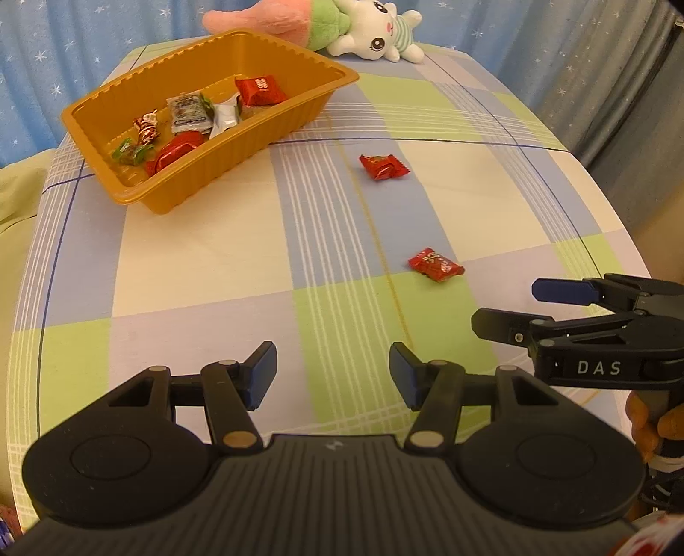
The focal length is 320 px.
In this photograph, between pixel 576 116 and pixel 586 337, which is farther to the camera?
pixel 576 116

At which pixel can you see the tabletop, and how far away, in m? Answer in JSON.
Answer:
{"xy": [192, 265], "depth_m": 0.234}

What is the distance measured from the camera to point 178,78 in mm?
314

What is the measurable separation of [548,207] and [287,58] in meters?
0.382

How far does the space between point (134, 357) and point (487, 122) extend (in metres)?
0.537

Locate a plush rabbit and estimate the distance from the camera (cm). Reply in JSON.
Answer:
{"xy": [376, 34], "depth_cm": 42.2}

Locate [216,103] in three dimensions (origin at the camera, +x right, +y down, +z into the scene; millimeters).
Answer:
(-139, -197, 320)

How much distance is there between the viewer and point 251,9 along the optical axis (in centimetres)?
37.9

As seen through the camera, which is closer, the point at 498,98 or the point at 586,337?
the point at 586,337

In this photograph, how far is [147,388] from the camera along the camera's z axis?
7.9cm

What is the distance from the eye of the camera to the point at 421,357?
22.3cm

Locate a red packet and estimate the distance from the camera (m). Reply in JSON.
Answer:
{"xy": [259, 90], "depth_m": 0.319}

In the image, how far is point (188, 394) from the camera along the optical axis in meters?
0.086

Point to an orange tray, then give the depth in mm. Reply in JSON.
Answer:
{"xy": [273, 137], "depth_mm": 301}

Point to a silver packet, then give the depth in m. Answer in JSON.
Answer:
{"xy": [187, 115], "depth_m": 0.288}

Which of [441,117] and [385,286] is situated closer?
[385,286]

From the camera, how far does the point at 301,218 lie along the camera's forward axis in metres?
0.272

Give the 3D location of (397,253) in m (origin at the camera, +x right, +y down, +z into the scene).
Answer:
(0.053, -0.015, 0.268)

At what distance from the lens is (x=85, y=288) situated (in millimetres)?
206

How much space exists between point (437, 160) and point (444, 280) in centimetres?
16.4

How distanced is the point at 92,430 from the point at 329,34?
1.776 feet

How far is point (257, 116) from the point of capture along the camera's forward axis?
0.238 m
